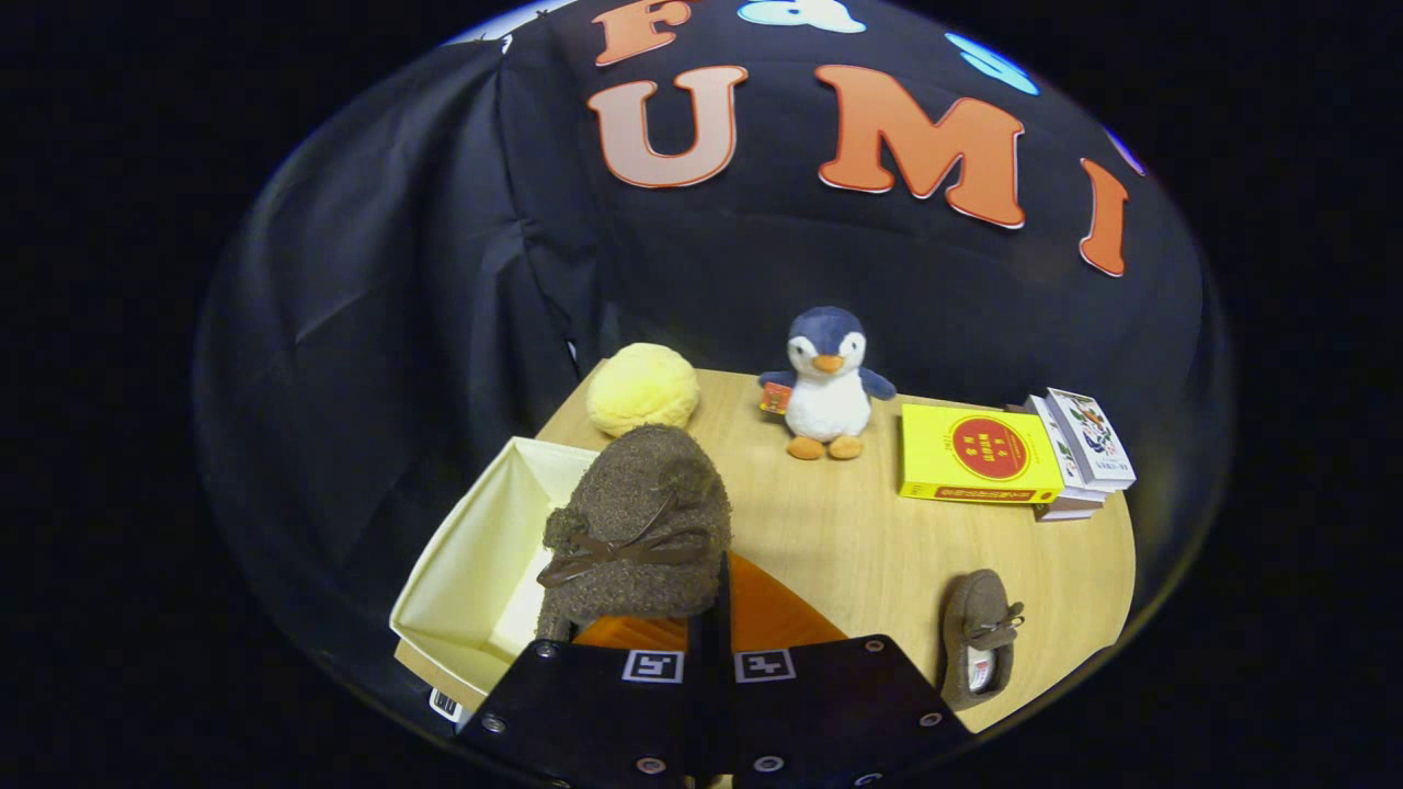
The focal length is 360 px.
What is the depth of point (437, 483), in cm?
64.2
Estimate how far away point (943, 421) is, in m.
0.460
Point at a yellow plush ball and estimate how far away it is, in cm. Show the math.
Pixel: (642, 388)
Endpoints: (586, 396), (697, 379)
Span in the image = √((697 − 586)² + (396 − 379)²) = 112 px
True span ≈ 16.0 cm
Distance = focal length × true span ÷ span in the image = 360 × 16.0 ÷ 112 = 51.4 cm
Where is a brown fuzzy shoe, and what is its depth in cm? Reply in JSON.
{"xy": [637, 535], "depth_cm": 11.7}
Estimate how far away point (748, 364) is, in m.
0.803
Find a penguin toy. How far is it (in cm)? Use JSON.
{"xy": [827, 382], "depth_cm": 44.0}
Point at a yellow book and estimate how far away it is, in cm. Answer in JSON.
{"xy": [974, 454], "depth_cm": 39.8}
